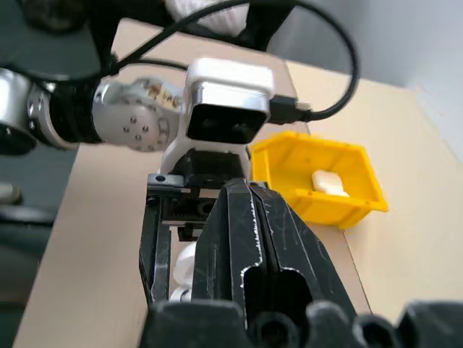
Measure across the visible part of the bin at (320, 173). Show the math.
Real size ≈ 12.0 cm
Endpoints: (310, 221), (327, 141)
Apparent size = √((327 − 310)² + (221 − 141)²) = 82 px
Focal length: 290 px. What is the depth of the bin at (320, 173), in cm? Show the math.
Depth = focal length × real size / apparent size = 290 × 12.0 / 82 = 42.4 cm
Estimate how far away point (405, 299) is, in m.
0.382
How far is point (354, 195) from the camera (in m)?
0.431
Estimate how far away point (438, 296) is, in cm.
39.8
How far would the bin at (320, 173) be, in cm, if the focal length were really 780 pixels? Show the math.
Depth = focal length × real size / apparent size = 780 × 12.0 / 82 = 114.1 cm
